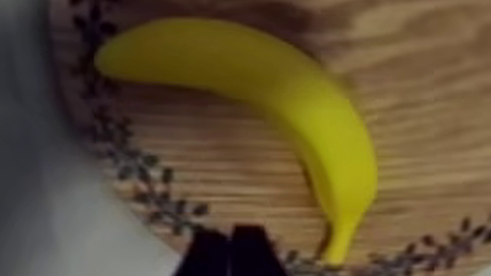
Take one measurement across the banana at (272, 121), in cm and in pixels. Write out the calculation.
Real size ≈ 12.2 cm
Edges: (154, 21), (369, 203)
Apparent size = √((369 − 154)² + (203 − 21)²) = 282 px
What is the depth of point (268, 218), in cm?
31.0
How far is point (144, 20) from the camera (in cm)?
28.7
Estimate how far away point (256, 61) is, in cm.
27.0
